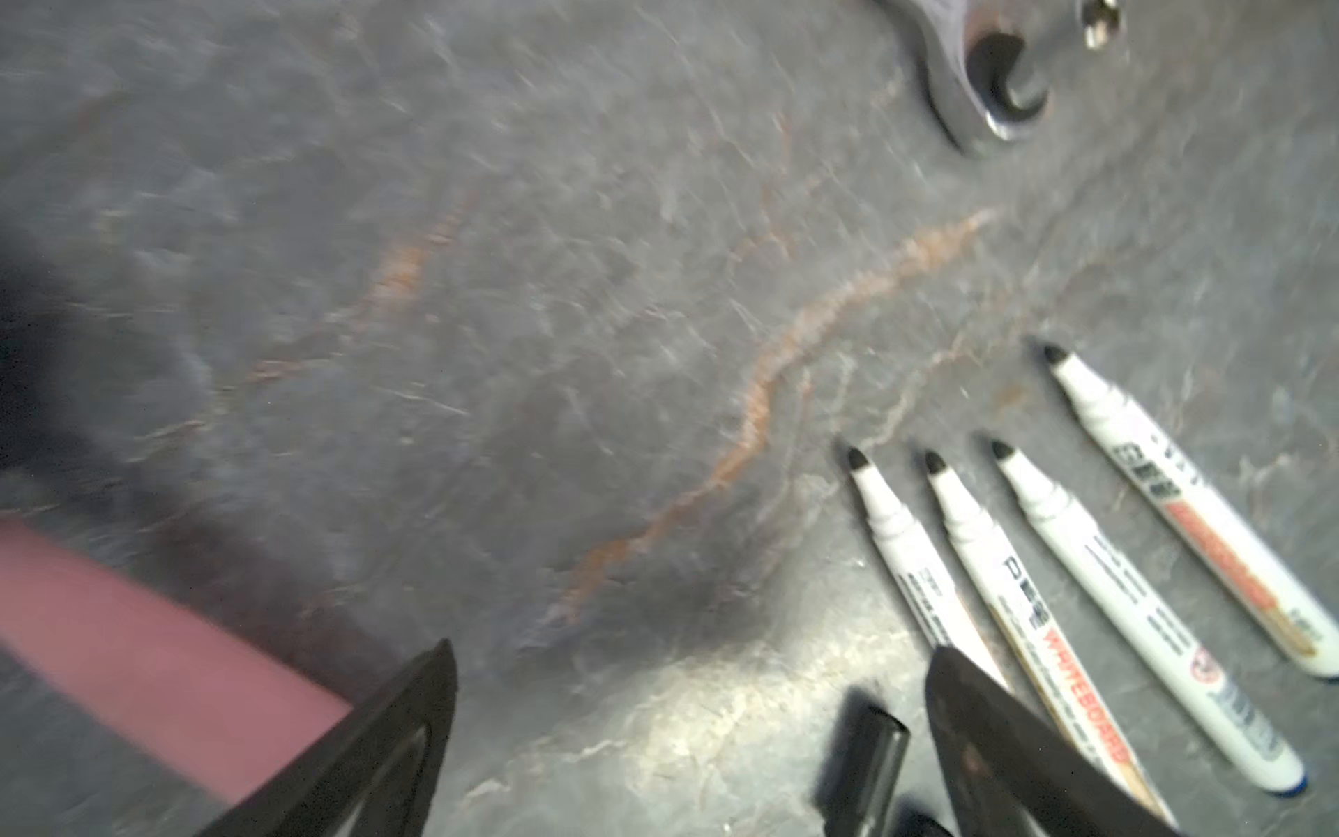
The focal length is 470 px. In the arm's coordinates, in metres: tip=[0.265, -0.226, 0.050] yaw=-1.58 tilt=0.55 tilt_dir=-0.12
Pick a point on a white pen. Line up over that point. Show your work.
White pen: pixel (1118, 423)
Going straight down, the gripper lands at: (666, 607)
Gap right in the image ≈ 0.135 m
Gap up in the image ≈ 0.050 m
Image right, in the arm's axes = (cos(yaw), sin(yaw)) = (cos(-1.58), sin(-1.58)) = (-0.009, -1.000)
Image up, in the arm's axes = (-sin(yaw), cos(yaw)) = (1.000, -0.009)
Move = gap right × image right + gap up × image up = 0.135 × (-0.009, -1.000) + 0.050 × (1.000, -0.009) = (0.049, -0.135) m
Goal = tip + move = (0.265, -0.226) + (0.049, -0.135) = (0.314, -0.361) m
Distance to move = √(0.049² + (-0.135)²) = 0.144 m
Lined up before moving (within 0.02 m)? 0.144 ≥ 0.02, so no
